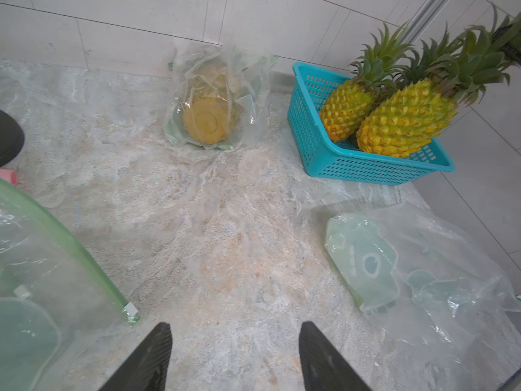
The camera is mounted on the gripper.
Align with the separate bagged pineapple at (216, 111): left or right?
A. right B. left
B. left

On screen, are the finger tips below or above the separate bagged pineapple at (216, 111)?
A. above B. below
B. below

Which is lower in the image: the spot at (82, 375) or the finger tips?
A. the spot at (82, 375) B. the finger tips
A. the spot at (82, 375)

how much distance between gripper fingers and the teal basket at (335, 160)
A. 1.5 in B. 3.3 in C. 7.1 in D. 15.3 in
D. 15.3 in

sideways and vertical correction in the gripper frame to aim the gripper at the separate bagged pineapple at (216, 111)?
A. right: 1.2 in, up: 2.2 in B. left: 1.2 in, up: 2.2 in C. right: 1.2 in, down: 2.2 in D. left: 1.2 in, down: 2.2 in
B. left: 1.2 in, up: 2.2 in

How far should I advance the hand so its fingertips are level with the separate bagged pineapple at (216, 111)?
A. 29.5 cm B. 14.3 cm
A. 29.5 cm

